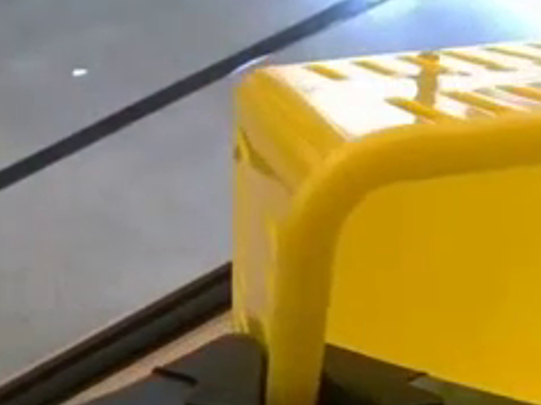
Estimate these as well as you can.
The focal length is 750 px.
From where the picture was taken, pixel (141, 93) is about 202.4cm away.
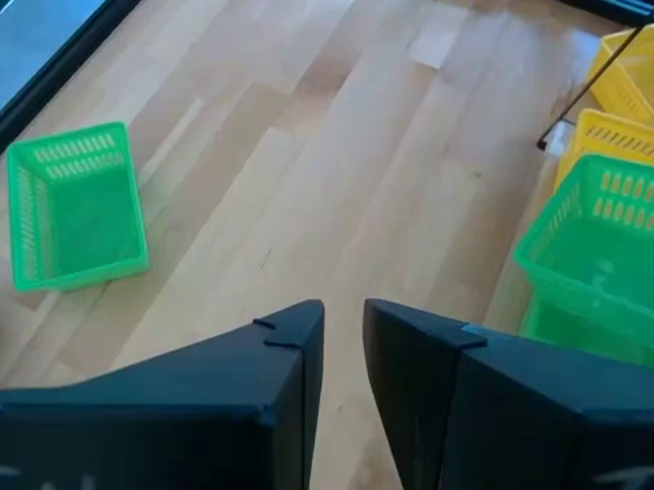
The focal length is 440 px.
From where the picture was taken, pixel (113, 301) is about 40.8cm away.
